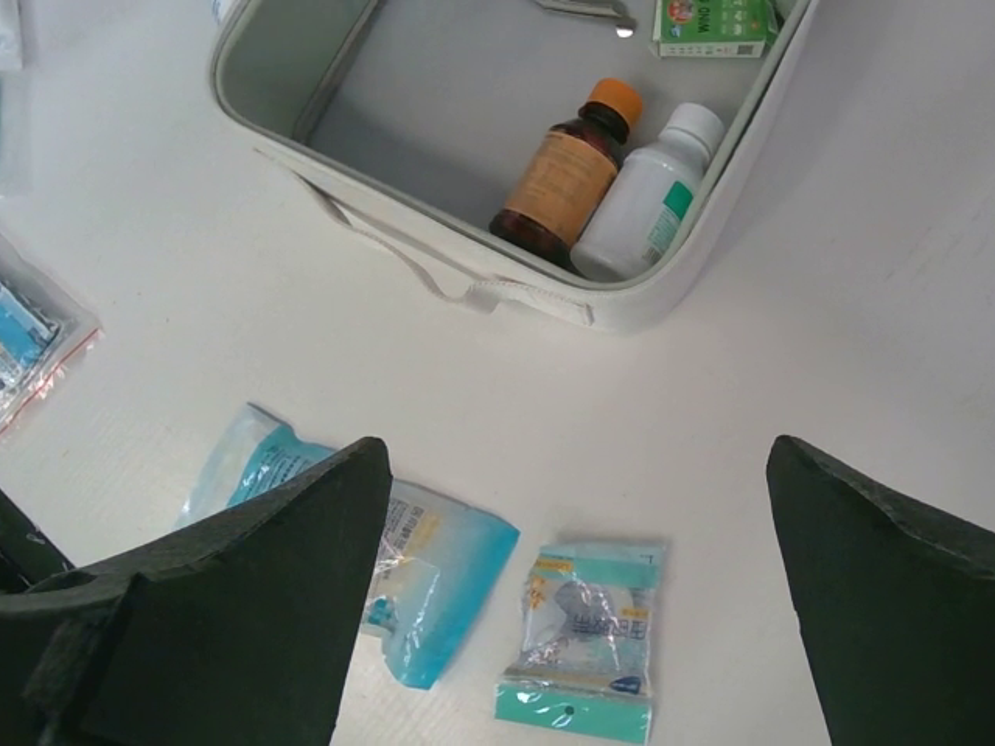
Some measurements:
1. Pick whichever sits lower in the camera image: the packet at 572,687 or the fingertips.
In the camera image, the packet at 572,687 appears lower than the fingertips.
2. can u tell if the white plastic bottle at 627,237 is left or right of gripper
Pretty sure it's right.
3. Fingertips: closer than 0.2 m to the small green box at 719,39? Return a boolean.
false
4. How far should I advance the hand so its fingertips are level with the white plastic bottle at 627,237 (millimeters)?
Roughly 173 mm ahead of the tips.
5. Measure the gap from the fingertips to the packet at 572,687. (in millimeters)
Distance is 227 mm.
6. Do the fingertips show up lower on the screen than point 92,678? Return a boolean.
False.
